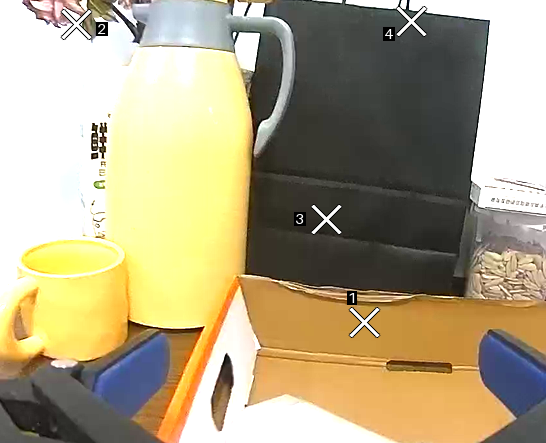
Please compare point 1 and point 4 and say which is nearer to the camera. point 1
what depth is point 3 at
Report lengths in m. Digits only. 0.54
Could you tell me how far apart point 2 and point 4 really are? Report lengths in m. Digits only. 0.49
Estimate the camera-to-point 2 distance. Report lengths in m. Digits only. 0.65
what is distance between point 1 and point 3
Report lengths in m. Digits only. 0.17
